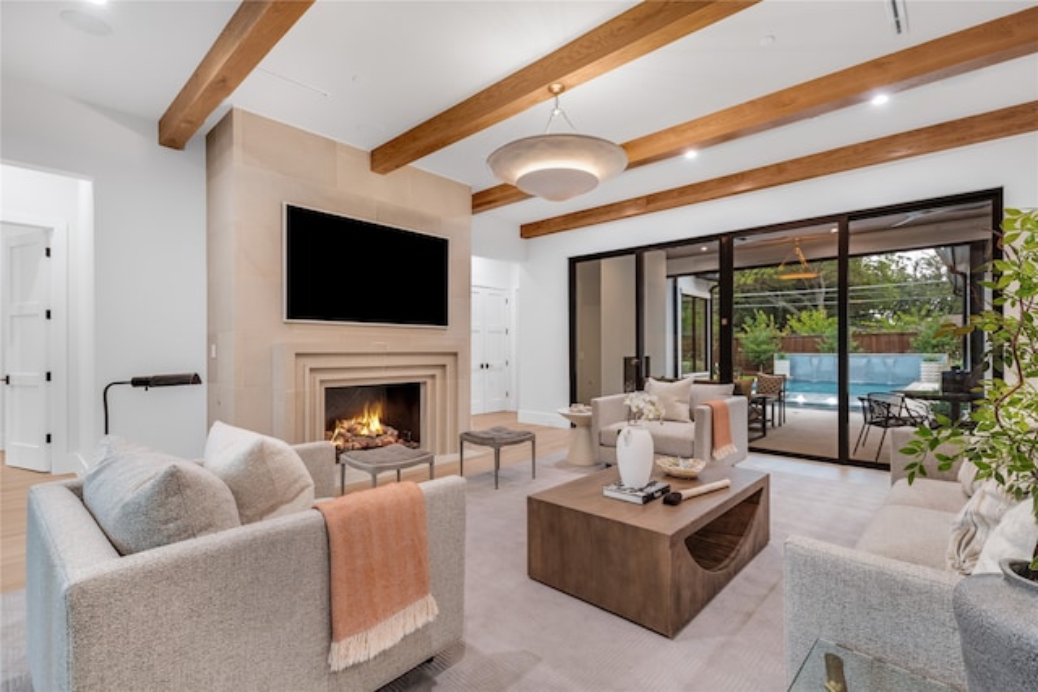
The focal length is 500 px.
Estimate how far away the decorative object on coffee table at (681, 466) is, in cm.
282.0
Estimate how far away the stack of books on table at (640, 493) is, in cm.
244.5
